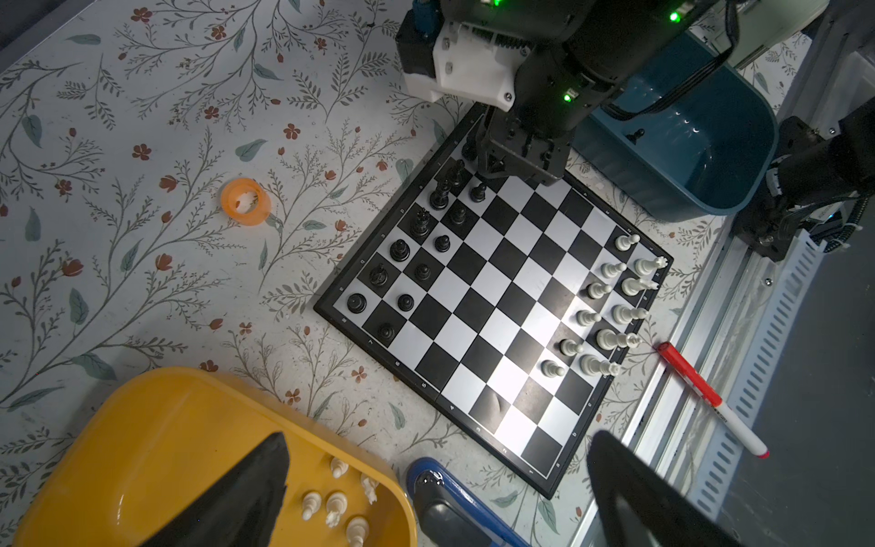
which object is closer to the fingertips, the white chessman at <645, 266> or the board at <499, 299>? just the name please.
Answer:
The board.
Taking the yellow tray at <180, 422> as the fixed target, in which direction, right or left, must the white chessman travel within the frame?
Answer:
Left.
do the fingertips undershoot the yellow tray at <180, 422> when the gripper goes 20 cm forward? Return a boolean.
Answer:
False
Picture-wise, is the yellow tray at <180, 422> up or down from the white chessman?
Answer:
Down.
